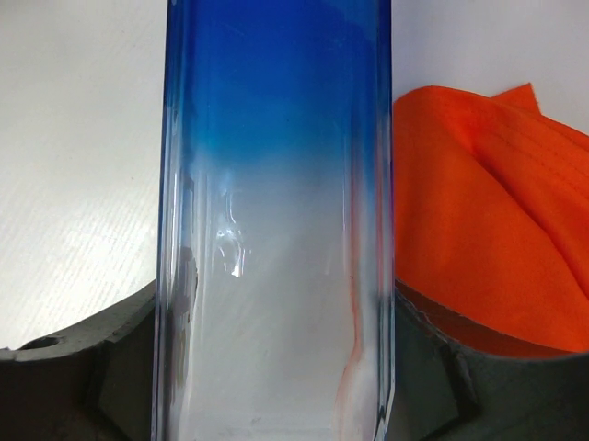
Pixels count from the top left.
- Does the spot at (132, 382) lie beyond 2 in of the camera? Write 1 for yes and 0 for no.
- 1
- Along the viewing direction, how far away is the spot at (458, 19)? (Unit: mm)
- 248 mm
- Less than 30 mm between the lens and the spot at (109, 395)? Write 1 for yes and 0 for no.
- 0
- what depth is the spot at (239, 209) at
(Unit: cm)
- 9.7 cm
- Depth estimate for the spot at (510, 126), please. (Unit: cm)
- 18.1 cm
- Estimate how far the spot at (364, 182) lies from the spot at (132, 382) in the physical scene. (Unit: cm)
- 7.0 cm
